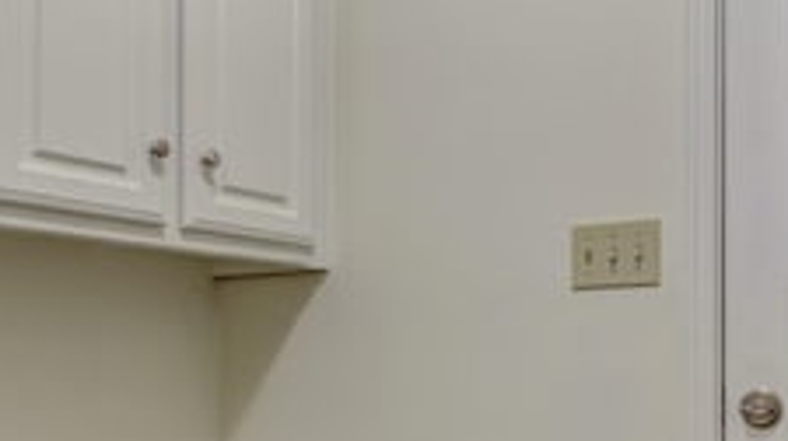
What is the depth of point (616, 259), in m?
1.760
